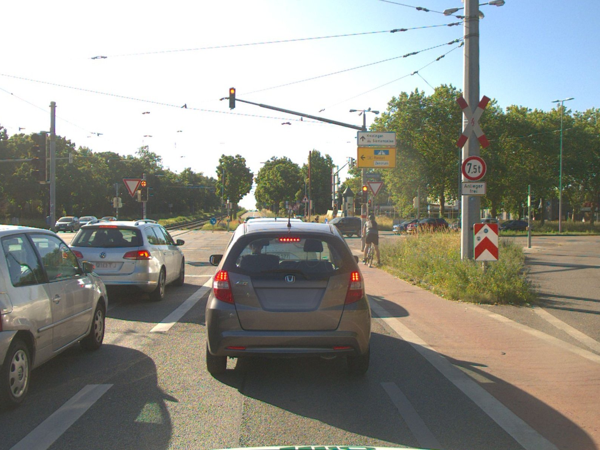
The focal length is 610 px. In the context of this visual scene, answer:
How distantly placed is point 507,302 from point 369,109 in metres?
52.3

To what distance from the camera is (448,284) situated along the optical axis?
13261mm

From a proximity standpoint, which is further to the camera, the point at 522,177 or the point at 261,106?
the point at 522,177

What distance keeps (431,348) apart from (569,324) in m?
3.29

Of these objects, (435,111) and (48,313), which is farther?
(435,111)

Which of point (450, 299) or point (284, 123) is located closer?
point (450, 299)

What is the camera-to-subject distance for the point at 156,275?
11190mm

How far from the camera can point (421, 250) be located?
18792mm

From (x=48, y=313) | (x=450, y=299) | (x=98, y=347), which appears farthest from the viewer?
(x=450, y=299)

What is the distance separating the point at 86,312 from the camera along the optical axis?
642cm

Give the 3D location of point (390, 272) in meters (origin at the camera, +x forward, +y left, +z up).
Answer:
(18.26, -2.71, -1.36)

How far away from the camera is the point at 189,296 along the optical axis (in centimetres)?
1233

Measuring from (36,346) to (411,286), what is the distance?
426 inches

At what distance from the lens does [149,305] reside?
1106cm

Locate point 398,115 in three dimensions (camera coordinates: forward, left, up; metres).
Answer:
(76.02, -12.33, 13.11)

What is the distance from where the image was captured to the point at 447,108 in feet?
258

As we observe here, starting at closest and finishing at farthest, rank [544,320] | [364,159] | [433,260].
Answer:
[544,320] < [433,260] < [364,159]

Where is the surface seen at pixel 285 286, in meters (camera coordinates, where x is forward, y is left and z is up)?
(5.75, 0.14, -0.56)

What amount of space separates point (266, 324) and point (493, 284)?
792 centimetres

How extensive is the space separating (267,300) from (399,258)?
13.5 m

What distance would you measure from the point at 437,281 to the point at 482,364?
7.81 m

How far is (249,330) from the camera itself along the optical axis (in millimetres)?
5738

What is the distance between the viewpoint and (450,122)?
75671 mm
